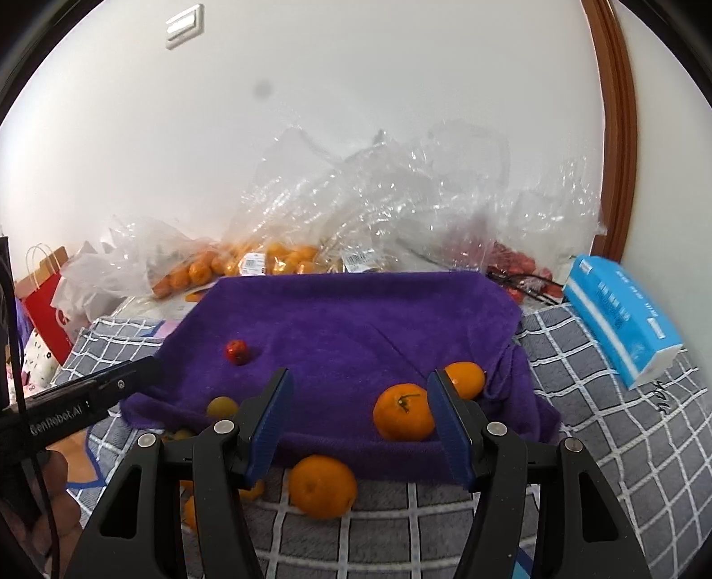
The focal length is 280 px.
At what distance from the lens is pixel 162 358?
0.727ft

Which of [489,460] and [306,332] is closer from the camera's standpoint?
[489,460]

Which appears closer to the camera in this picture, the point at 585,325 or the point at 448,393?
the point at 448,393

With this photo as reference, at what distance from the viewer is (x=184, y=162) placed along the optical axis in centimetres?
41.1

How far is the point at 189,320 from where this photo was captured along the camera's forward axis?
0.890 feet

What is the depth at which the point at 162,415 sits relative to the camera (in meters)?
0.167

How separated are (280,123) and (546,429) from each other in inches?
19.96

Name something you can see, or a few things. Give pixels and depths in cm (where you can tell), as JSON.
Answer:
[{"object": "orange", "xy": [403, 413], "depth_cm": 15.6}, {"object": "red paper bag", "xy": [46, 303]}, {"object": "red fruit", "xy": [237, 352], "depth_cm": 24.4}, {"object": "towel", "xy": [356, 312], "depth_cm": 30.4}, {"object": "blue tissue pack", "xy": [621, 321]}]

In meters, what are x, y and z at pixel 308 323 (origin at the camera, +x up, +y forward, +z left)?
(-0.037, 0.297, 0.051)

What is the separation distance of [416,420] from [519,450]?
3.97 inches

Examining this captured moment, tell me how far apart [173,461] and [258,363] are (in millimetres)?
198

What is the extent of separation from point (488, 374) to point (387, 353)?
94 mm

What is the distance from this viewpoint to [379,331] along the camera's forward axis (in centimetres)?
27.4

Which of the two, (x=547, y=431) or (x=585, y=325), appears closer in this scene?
(x=547, y=431)

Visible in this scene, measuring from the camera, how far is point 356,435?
0.178 m

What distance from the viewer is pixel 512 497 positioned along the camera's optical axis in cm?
4.3

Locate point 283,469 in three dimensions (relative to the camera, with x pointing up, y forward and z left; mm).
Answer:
(-126, 159, 52)

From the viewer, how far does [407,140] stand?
38.3 cm
